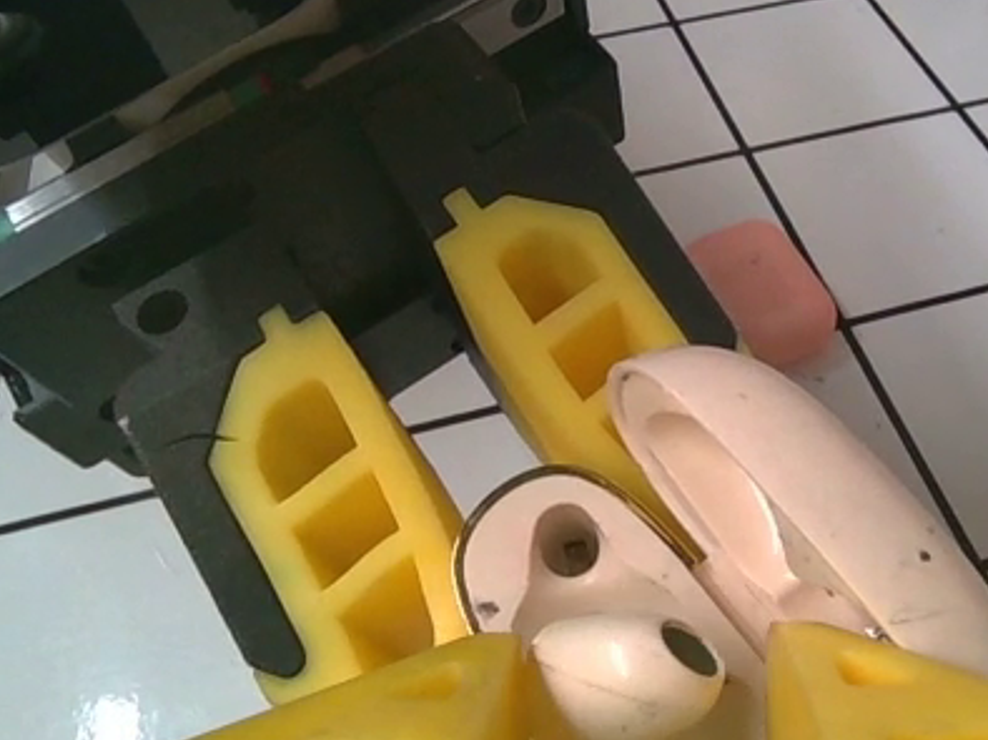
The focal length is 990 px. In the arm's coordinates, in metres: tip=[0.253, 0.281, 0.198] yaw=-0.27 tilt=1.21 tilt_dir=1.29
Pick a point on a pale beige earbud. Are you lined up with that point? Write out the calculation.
Pale beige earbud: pixel (625, 678)
Spot straight below the gripper: (643, 679)
Gap right in the picture ≈ -0.002 m
Gap up in the picture ≈ -0.001 m
Picture right, in the arm's axes = (cos(yaw), sin(yaw)) = (cos(-0.27), sin(-0.27)) = (0.964, -0.267)
Picture up, in the arm's axes = (-sin(yaw), cos(yaw)) = (0.267, 0.964)
Move = gap right × picture right + gap up × picture up = -0.002 × (0.964, -0.267) + (-0.001) × (0.267, 0.964) = (-0.002, 0.000) m
New position = tip + move = (0.253, 0.281) + (-0.002, 0.000) = (0.251, 0.281) m
Length of the move = √((-0.002)² + 0.000²) = 0.002 m
Lined up (within 0.02 m)? 0.002 < 0.02, so yes
